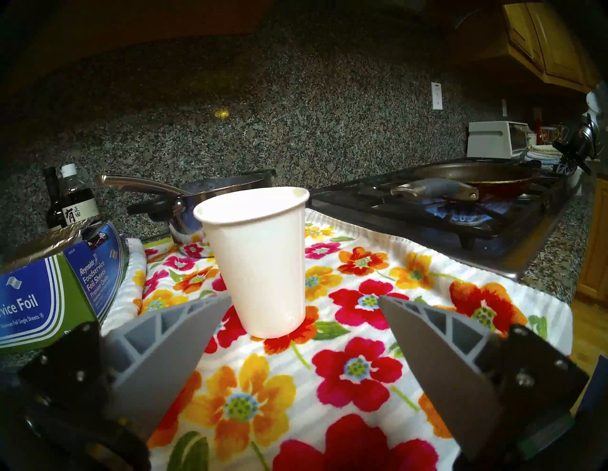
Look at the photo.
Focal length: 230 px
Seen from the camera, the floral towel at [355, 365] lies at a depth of 147 millimeters.
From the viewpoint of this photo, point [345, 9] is 598 millimeters away.
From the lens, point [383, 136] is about 785 millimeters away.
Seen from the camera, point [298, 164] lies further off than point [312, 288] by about 424 millimeters.
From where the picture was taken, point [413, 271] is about 237 millimeters away.
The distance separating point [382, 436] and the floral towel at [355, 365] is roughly 49 millimeters.
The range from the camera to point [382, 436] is 101 millimeters.
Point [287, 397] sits 131 millimeters from the camera.
